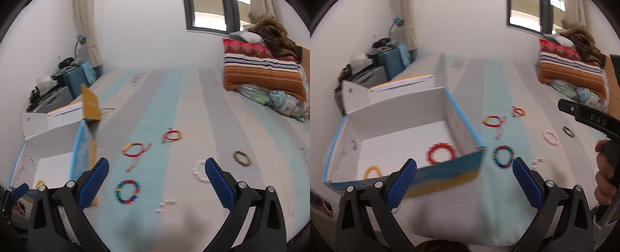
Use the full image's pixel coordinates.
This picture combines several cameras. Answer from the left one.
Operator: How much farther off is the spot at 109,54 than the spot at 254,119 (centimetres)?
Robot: My estimate is 62.7 cm.
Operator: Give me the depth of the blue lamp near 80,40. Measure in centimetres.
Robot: 82.9 cm, roughly.
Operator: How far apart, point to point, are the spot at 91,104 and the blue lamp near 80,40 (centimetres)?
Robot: approx 108.5 cm
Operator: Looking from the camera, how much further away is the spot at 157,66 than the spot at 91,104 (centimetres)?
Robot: Around 68.4 cm, I think.
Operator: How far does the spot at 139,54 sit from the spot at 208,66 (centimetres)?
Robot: roughly 70.3 cm
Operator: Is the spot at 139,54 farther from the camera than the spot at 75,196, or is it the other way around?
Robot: Probably the spot at 139,54.
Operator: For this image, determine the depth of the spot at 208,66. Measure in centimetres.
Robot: Approximately 99.9 cm.
